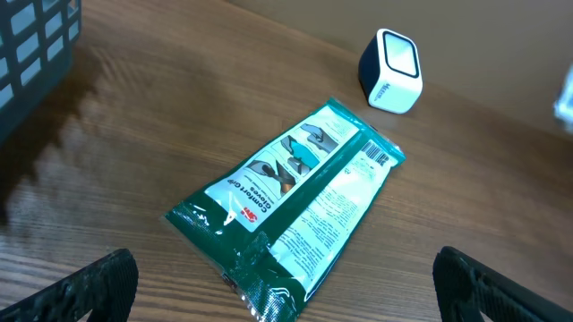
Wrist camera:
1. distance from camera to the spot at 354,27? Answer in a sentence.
The estimated depth of the spot at 354,27 from the camera is 58 centimetres.
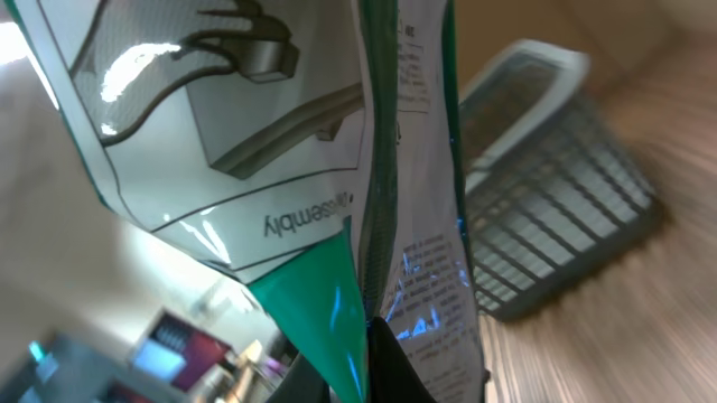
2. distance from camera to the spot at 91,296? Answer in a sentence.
The estimated depth of the spot at 91,296 from the camera is 273 centimetres.
